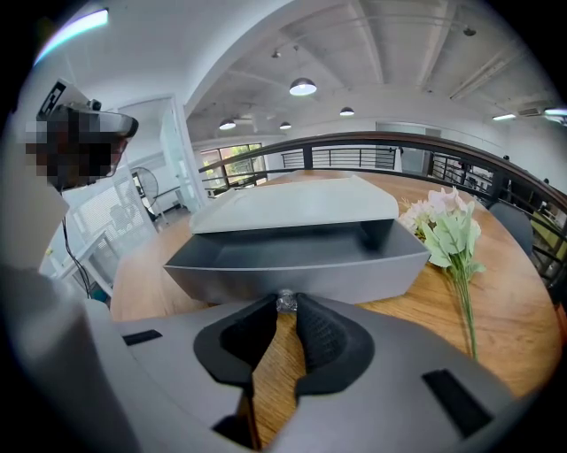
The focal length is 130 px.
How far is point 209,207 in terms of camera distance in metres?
0.187

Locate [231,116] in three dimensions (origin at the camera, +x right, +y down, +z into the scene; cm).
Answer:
(-202.9, -411.3, 388.7)

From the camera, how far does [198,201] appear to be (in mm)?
2240

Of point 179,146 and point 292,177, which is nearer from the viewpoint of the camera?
point 292,177

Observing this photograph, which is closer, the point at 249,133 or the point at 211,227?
the point at 211,227

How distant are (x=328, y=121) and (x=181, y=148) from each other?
17.915 feet

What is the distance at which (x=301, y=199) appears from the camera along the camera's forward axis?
178 mm

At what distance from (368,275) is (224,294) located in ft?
0.446

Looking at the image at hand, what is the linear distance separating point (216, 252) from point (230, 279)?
0.097m

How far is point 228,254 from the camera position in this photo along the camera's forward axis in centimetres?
19.2

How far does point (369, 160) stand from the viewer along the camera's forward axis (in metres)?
4.508

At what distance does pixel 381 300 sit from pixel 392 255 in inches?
2.15

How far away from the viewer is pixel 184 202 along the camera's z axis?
124.17 inches

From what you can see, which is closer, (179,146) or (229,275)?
(229,275)

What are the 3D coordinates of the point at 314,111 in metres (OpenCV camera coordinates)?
(1.115, -4.769, 4.385)

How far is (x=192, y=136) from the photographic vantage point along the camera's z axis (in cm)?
334.0

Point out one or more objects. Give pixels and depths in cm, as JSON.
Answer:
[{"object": "small silvery knob", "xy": [285, 302], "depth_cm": 10.0}]

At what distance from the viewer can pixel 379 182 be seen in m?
0.469
